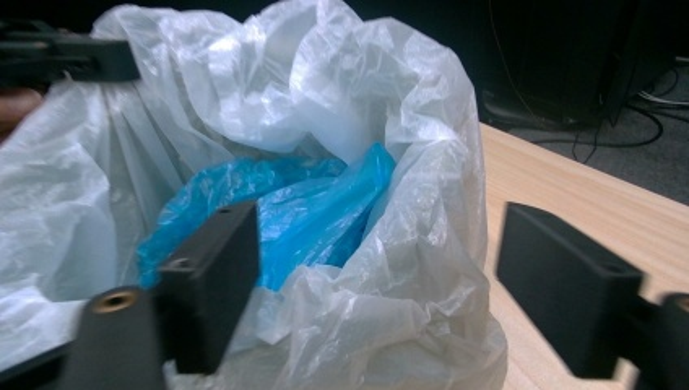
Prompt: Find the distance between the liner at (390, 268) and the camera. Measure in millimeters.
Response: 114

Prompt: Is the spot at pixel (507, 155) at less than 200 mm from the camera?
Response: No.

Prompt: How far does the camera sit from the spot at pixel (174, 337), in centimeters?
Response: 6.4

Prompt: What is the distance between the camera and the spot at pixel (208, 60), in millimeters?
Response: 228

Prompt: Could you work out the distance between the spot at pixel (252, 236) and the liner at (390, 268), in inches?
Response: 1.9

